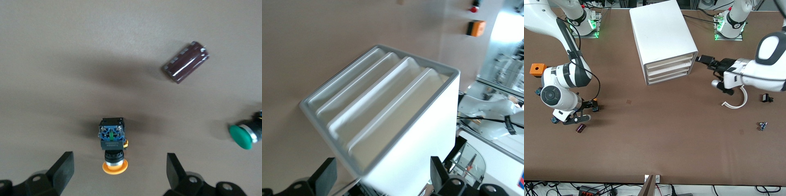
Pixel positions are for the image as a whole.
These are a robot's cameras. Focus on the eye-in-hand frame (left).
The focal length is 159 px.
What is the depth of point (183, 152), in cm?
26.1
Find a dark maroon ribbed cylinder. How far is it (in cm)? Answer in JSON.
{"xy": [184, 62], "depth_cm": 19.6}
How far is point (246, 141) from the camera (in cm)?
22.3
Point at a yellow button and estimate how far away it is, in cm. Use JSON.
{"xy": [113, 147], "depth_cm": 22.4}
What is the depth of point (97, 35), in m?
0.21
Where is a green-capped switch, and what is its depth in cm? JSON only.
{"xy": [244, 136], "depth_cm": 22.3}
